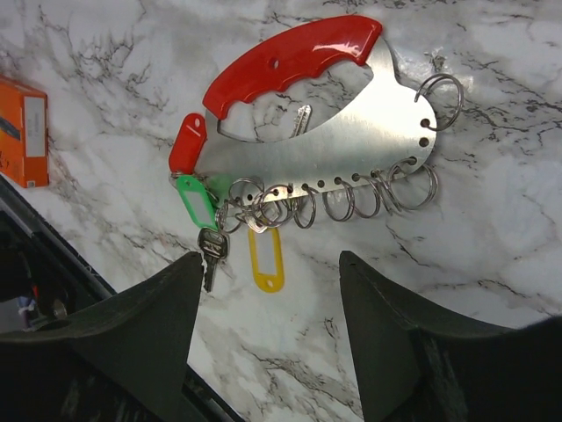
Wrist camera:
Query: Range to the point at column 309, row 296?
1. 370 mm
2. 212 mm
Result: 2. 212 mm
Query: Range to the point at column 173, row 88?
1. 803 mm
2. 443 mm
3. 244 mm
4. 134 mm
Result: 3. 244 mm
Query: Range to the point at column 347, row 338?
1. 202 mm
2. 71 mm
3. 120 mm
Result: 1. 202 mm
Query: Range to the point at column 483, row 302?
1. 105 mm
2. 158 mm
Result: 2. 158 mm
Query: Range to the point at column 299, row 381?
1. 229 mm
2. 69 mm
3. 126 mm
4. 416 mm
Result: 1. 229 mm
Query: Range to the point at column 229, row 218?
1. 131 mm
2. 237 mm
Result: 2. 237 mm
